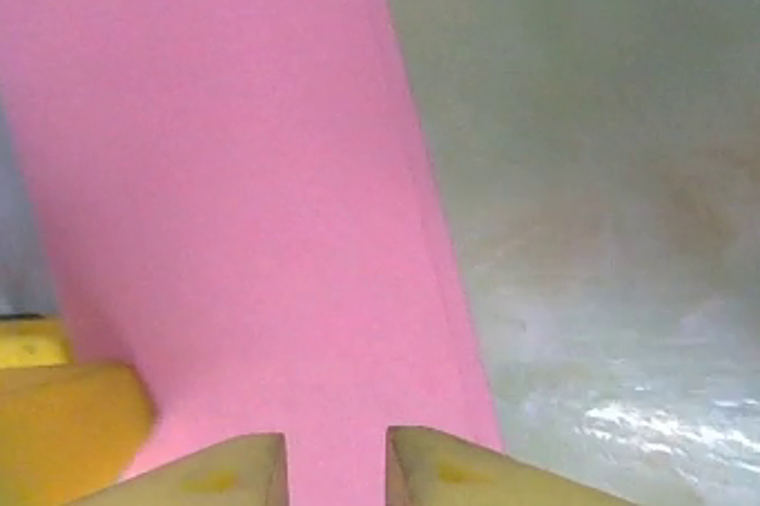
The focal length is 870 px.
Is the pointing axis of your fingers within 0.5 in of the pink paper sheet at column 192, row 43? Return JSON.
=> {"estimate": false}
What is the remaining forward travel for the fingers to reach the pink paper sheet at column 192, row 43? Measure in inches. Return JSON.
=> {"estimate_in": 3.1}
